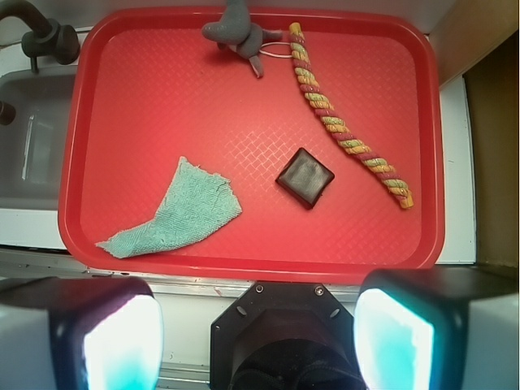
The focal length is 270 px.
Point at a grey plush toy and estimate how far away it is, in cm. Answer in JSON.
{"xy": [236, 35], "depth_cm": 28.7}
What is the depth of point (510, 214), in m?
0.256
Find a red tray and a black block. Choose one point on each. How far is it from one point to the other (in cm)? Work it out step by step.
Red tray: at (145, 97), depth ≈ 32.8 cm
Black block: at (305, 177), depth ≈ 29.6 cm
Difference across the image ≈ 21.6 cm
Depth difference = 32.8 - 29.6 = 3.2 cm
Straight-line distance = sqrt(difference across the image^2 + depth difference^2) = sqrt(21.6^2 + 3.2^2) = 21.8 cm
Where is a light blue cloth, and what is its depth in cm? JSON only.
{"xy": [175, 214], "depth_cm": 30.8}
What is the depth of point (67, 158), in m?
0.315
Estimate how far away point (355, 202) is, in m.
0.308
